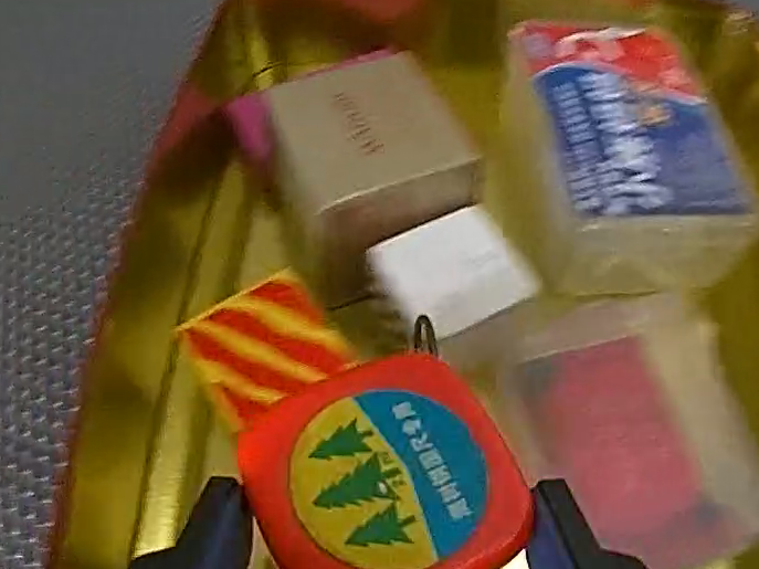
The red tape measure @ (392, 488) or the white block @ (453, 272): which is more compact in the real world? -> white block
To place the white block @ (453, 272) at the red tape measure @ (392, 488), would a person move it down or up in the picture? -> down
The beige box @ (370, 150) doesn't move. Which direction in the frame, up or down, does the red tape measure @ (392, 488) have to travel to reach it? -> up
